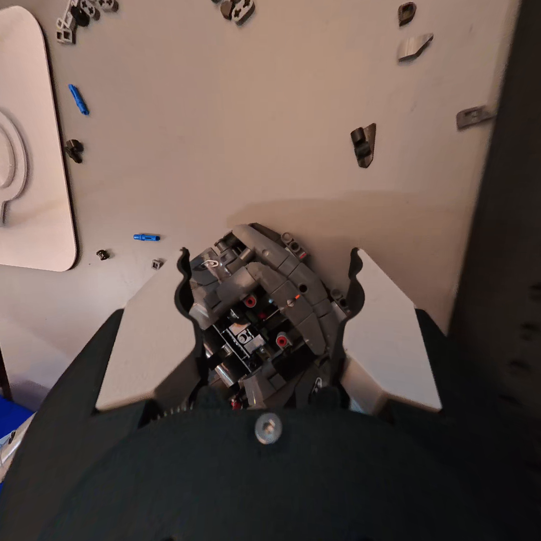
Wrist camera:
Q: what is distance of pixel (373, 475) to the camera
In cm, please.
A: Approximately 4.3 cm.
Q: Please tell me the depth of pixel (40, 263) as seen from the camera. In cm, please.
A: I'd estimate 24.4 cm.
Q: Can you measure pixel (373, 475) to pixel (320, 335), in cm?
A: Around 9.2 cm, point to point.
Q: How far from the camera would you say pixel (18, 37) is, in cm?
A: That's 19.5 cm.
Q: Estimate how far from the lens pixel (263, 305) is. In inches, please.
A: About 5.9 in from the camera.
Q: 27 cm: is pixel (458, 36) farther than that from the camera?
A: No
